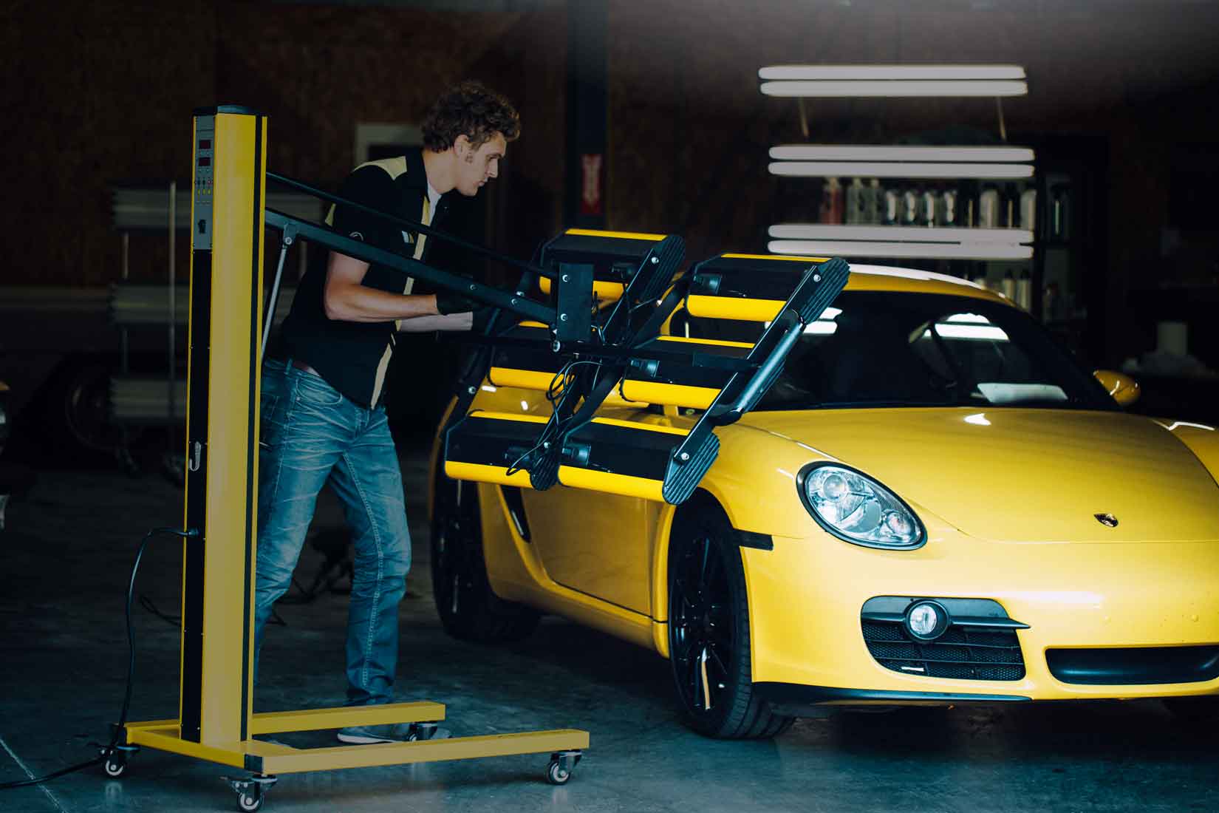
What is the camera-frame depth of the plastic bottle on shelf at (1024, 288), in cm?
1326.6
